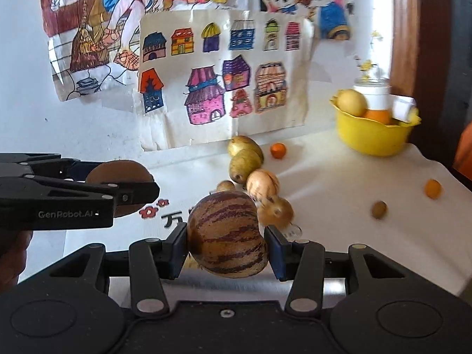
**Question:** In 'the striped yellow melon-like fruit seen at column 225, row 241 is ___ the camera than the pale fruit seen at column 351, row 102', which phrase, farther from or closer to, would make the sentence right?
**Answer:** closer to

**Question:** Suppose the pale fruit seen at column 351, row 102 and the striped yellow melon-like fruit seen at column 225, row 241 swapped positions. From the camera's view, which side of the striped yellow melon-like fruit seen at column 225, row 241 would the pale fruit seen at column 351, row 102 sit on, left or right?
**Answer:** left

**Question:** If the camera moved only as far as the striped yellow melon-like fruit seen at column 225, row 241 is away, would it still fall short of the small orange fruit seen at column 277, row 149?
**Answer:** yes

**Question:** Suppose someone rolled the striped yellow melon-like fruit seen at column 225, row 241 directly at the pale fruit seen at column 351, row 102. Would it head toward the right or left of the photo?
**Answer:** right

